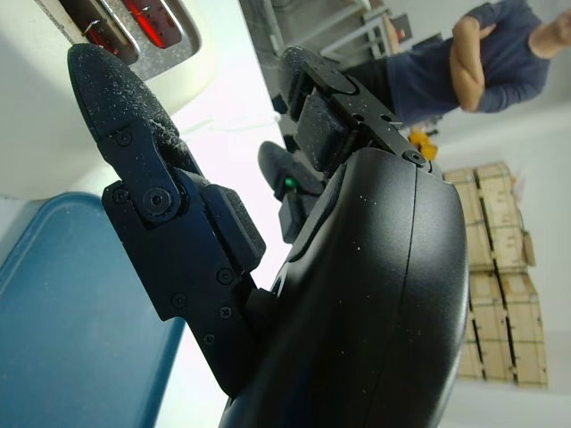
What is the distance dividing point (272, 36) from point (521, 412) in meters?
4.23

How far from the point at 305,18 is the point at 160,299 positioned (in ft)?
9.43

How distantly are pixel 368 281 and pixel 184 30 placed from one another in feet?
0.60

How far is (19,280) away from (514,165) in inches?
140.02

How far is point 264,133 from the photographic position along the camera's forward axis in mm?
508

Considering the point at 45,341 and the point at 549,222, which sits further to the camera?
the point at 549,222

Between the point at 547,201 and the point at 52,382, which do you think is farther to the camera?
the point at 547,201

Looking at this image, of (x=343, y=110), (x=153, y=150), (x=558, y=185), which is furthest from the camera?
(x=558, y=185)

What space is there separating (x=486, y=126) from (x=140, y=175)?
3.57 m

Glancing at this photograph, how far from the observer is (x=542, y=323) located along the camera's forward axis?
235.5 cm

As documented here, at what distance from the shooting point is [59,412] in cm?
19.4

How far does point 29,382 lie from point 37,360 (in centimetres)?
1.5

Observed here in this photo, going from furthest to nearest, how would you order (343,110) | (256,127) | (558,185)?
(558,185) > (256,127) > (343,110)

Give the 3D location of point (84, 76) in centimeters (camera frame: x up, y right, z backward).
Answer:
(3.5, -5.1, -7.0)

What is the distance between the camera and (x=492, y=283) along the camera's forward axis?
254.9cm

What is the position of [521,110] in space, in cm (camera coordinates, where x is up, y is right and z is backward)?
(98.0, 243.0, -259.4)

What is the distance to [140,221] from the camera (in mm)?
70

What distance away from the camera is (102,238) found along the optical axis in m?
0.25

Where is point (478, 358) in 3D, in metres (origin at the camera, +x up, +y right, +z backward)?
(-1.503, 2.034, -2.643)

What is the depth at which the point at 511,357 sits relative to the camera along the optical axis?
250.7 centimetres

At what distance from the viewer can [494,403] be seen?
262.0 centimetres

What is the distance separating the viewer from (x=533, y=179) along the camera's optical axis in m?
2.54

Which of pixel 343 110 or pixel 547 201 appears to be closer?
pixel 343 110
